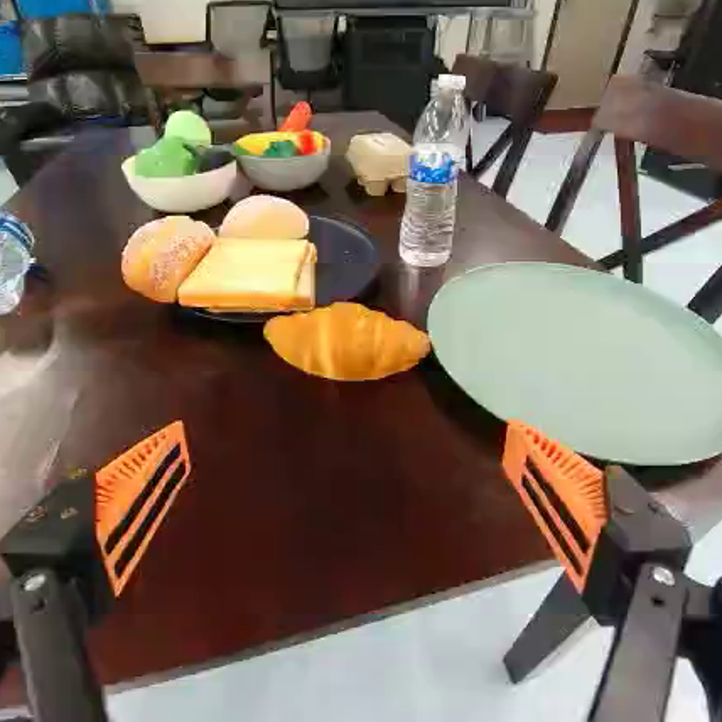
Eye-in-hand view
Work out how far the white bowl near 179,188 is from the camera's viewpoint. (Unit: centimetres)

55.2

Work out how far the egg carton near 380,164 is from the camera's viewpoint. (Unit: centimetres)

62.1

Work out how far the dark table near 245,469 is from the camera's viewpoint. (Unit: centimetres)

27.2

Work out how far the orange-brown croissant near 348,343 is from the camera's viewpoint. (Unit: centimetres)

32.0

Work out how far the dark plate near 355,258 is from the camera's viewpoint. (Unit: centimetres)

48.2

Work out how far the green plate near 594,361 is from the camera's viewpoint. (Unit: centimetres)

34.1

